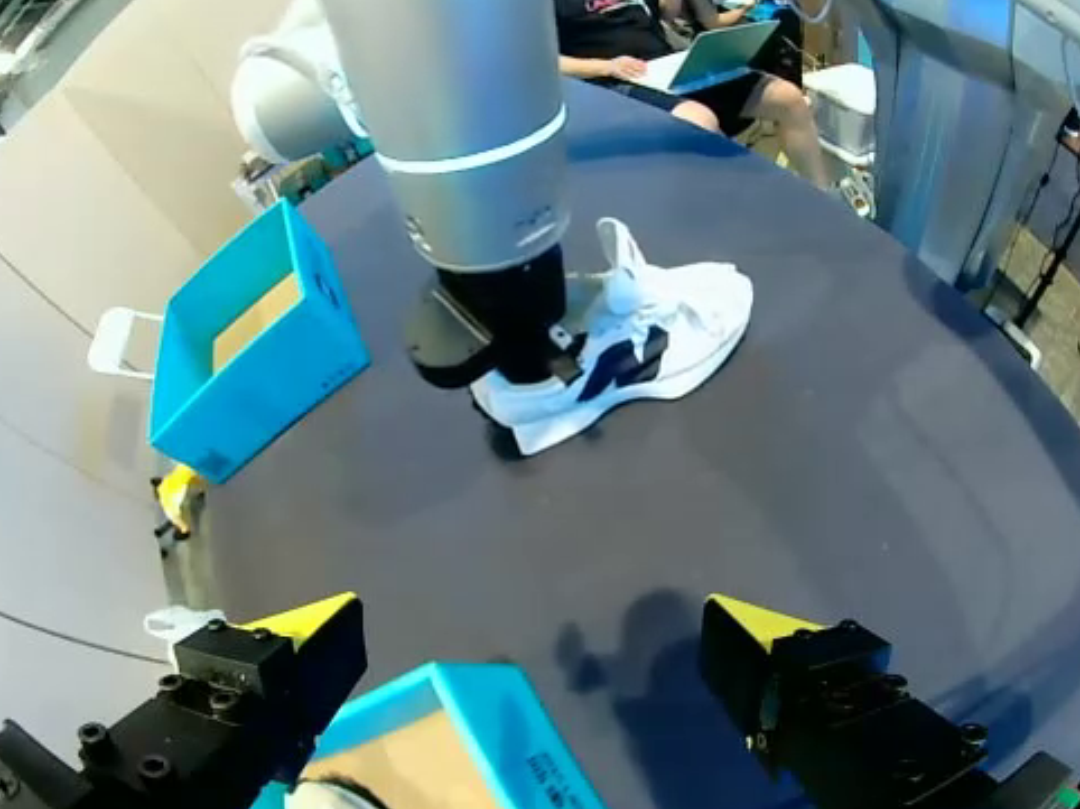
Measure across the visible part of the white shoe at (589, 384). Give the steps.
True span ~ 22.0 cm
Endpoints: (538, 451), (681, 267)
Apparent span = sqrt((681 - 538)**2 + (451 - 267)**2) = 233 px
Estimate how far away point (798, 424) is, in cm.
39.0
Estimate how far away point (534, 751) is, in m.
0.27
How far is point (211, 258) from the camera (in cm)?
66.4
